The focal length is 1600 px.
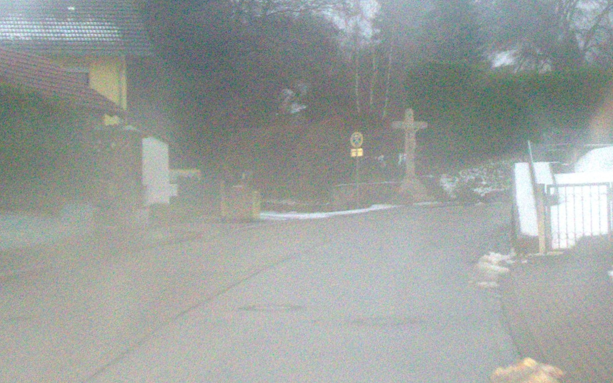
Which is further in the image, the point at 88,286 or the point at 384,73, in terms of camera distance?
the point at 384,73

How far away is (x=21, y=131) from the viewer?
1113 inches

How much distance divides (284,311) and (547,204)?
12.0 meters

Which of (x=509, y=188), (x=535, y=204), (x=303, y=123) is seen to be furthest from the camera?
(x=303, y=123)

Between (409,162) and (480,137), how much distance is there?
11.9 ft

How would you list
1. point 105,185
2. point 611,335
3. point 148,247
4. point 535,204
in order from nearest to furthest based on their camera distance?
point 611,335 < point 535,204 < point 148,247 < point 105,185

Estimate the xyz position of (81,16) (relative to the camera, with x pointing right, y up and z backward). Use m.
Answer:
(-9.22, 7.13, -65.31)

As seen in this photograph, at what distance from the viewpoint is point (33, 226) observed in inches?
1160

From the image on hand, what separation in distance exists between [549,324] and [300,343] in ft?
8.65

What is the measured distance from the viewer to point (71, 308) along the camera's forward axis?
17.7m

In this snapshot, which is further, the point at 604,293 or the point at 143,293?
the point at 143,293

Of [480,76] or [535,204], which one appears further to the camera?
[480,76]

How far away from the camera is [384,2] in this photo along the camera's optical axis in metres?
78.0

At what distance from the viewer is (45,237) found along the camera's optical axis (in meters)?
30.3

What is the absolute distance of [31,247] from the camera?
94.7 feet

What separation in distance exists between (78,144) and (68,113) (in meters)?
1.09

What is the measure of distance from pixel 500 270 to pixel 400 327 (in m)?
7.81

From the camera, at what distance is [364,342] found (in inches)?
544

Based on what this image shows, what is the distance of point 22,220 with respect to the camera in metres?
28.8

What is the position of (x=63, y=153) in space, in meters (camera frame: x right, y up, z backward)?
(-4.80, 0.75, -31.40)

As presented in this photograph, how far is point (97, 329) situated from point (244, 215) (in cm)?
4047

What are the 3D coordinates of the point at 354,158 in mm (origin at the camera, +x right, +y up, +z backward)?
(2008, 1363, -66607)

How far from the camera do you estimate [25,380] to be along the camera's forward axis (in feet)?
38.6
